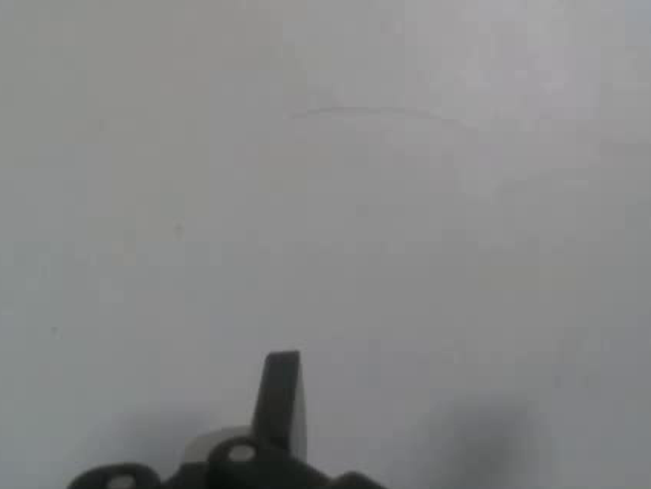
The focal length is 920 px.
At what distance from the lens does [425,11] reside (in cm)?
24.9

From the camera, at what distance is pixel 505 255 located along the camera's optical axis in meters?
0.250

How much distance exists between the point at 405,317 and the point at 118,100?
0.308 ft

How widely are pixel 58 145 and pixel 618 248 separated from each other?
151 mm

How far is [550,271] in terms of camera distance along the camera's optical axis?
0.251 m

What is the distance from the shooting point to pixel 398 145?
0.810ft

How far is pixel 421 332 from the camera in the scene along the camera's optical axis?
0.807 feet

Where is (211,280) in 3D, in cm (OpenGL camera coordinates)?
(-2.9, -0.9, -23.9)

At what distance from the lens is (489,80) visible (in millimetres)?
251

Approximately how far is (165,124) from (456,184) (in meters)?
0.079

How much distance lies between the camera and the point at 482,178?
0.250m

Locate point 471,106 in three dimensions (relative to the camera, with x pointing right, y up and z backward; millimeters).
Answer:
(40, 38, -250)

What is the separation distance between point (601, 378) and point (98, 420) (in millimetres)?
133

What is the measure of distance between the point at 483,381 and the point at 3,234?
0.424ft

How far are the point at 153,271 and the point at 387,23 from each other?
0.091 metres

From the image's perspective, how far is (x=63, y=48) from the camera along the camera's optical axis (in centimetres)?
23.6

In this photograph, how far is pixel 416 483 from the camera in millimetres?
244

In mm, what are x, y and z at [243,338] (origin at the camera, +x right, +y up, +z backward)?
(-21, -24, -240)
